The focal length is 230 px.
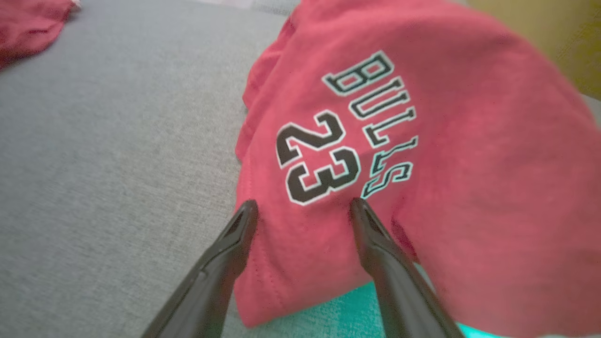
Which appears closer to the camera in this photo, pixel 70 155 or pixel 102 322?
pixel 102 322

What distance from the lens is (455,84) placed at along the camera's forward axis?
0.293 feet

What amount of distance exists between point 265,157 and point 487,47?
0.10 m

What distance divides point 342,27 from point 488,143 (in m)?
0.07

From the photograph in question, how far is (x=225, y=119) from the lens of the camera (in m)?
0.16

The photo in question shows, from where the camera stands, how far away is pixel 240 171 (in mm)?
129

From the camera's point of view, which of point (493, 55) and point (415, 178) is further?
point (415, 178)

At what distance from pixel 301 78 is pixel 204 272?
88 millimetres

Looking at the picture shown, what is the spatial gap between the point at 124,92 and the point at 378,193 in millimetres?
195

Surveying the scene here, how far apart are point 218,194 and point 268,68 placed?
8.6 centimetres

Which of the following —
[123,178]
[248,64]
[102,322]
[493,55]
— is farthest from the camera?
[248,64]

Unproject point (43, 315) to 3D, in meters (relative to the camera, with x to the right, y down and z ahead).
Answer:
(-0.119, 0.059, 0.100)

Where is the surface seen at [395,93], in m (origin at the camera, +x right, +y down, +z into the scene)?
(0.039, -0.039, 0.095)

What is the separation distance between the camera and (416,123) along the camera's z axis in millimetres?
97

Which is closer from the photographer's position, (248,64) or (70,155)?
(70,155)

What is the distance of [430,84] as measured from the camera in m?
0.09

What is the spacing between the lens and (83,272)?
0.358ft

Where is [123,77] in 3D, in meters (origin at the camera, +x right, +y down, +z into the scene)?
(-0.142, -0.089, 0.181)

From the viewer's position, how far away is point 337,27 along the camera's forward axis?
0.10 metres

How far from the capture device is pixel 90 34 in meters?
0.22

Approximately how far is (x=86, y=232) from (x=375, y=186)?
0.15m

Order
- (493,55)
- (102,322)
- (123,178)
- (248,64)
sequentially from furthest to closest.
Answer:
(248,64) > (123,178) > (102,322) > (493,55)

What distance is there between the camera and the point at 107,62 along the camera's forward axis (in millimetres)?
192
